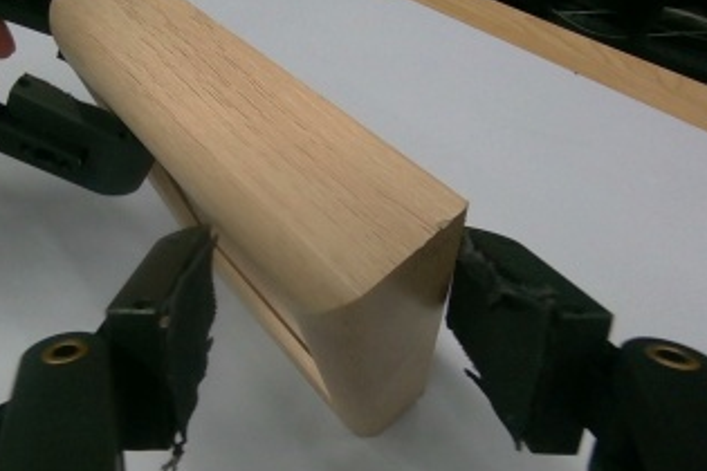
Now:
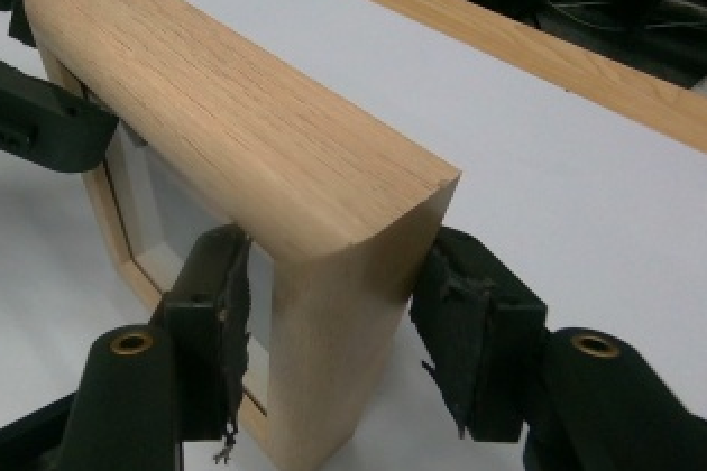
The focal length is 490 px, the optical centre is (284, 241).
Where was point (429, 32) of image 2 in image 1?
[446, 19]
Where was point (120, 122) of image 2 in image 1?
moved
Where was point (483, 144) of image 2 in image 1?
[498, 118]
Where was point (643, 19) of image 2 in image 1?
[645, 27]
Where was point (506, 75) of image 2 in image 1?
[518, 58]
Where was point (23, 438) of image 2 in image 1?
on the gripper
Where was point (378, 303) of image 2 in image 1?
on the gripper
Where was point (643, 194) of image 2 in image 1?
[645, 163]
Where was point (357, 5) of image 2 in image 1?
out of view
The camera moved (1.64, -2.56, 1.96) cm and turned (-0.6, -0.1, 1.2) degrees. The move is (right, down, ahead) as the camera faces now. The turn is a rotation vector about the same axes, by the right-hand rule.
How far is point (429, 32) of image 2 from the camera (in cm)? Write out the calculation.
Match in image 1: (446, 19)
Lens distortion: small
Without the rotation = (446, 19) rotated by (0.6, 0.1, -1.2) degrees = (443, 9)
Disparity in y = 9 − 32 = -23 px
Pixels from centre = 9 − 241 = -232 px
Depth = (focal length × move down − pixels from centre × move ahead) / disparity = (490 × (-2.56) − (-232) × 1.96) / (-23) = (-1254.4 − (-454.72)) / (-23) = -799.68 / (-23) = 34.8 cm
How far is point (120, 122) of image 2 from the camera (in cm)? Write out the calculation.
Match in image 1: it moved, so can't triangulate
Depth by eye ≈ 13.5 cm
